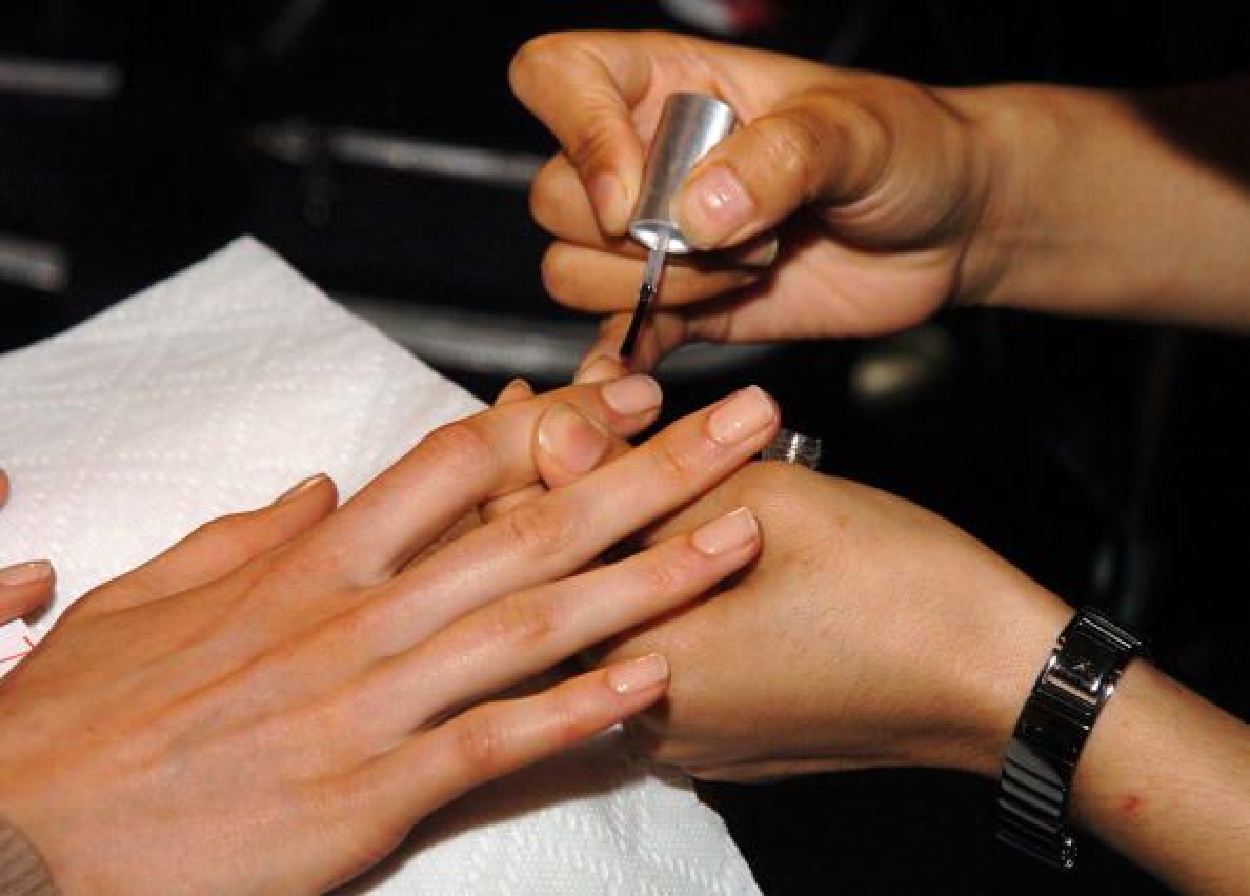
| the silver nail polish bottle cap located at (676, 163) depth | 39.5 cm |
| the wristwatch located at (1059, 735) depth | 37.3 cm |
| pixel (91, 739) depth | 35.4 cm |
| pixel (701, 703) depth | 37.0 cm |
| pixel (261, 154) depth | 55.4 cm |
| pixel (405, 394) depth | 42.1 cm |
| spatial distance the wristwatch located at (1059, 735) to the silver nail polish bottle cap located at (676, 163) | 13.1 cm |
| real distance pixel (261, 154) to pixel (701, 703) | 25.0 cm |
